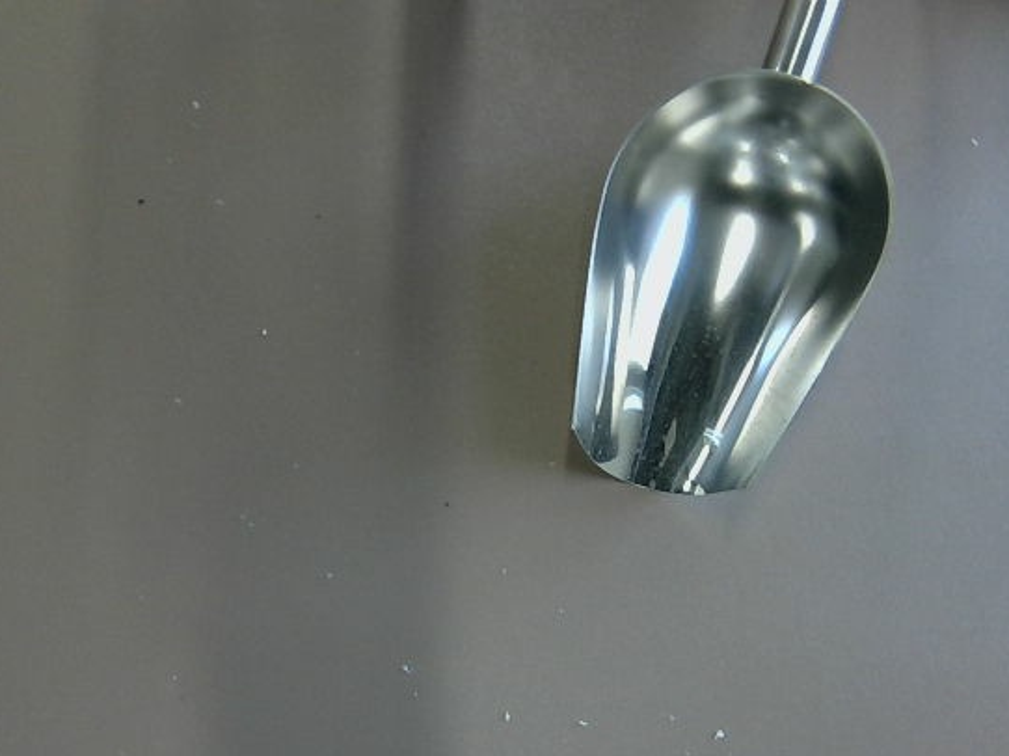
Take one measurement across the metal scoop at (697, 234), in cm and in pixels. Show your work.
Actual size ≈ 9.5 cm
Edge pixels: (599, 213), (874, 272)
Apparent size = √((874 - 599)² + (272 - 213)²) = 281 px
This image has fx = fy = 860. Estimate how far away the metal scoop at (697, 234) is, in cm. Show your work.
Distance from the camera = focal length × actual size / apparent size = 860 × 9.5 / 281 = 29.1 cm
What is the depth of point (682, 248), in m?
0.303
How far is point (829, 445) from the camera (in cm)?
32.7
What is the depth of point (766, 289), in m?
0.301
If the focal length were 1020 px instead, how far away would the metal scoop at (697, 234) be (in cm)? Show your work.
Distance from the camera = focal length × actual size / apparent size = 1020 × 9.5 / 281 = 34.5 cm
